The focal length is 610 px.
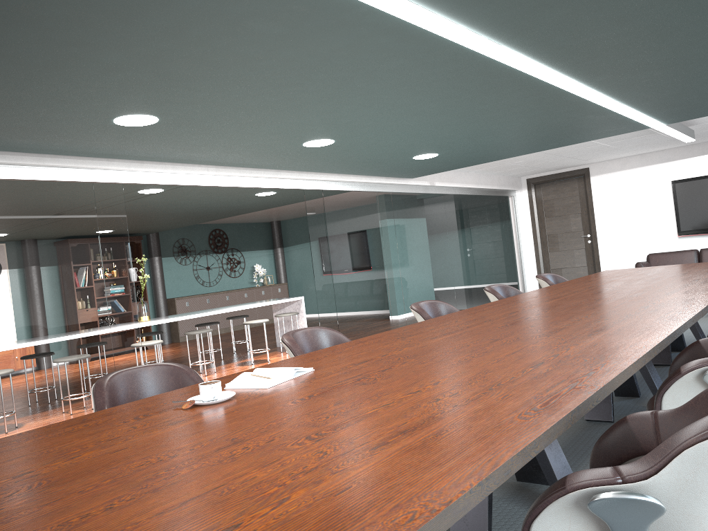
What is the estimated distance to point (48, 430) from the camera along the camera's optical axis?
172 cm

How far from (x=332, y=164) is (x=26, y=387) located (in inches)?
127

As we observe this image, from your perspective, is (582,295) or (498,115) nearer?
(582,295)

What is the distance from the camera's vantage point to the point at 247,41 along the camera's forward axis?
253cm

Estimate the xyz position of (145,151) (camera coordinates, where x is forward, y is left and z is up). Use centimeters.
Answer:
(436, 148, 81)

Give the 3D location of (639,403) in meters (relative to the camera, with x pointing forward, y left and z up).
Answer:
(3.81, -1.78, -0.86)

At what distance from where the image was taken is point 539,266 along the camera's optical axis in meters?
10.3

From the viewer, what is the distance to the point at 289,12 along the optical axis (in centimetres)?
229

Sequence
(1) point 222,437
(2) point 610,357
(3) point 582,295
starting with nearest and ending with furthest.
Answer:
(1) point 222,437 < (2) point 610,357 < (3) point 582,295

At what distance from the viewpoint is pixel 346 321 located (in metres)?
6.56

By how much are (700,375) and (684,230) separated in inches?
311

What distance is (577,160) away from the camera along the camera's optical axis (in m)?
9.06

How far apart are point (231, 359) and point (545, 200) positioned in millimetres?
5727

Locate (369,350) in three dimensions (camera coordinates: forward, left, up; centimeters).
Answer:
(254, -6, -35)

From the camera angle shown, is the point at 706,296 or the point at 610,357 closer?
the point at 610,357

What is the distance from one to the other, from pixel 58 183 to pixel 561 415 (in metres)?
3.97

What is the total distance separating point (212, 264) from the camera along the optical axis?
12.5 m

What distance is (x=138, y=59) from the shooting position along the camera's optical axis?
258 cm

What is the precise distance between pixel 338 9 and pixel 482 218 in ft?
23.9

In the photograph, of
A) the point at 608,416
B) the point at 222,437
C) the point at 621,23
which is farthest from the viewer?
the point at 608,416

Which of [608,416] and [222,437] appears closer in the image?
[222,437]

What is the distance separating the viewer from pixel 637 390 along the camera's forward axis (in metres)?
3.93

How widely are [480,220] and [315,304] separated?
527 centimetres
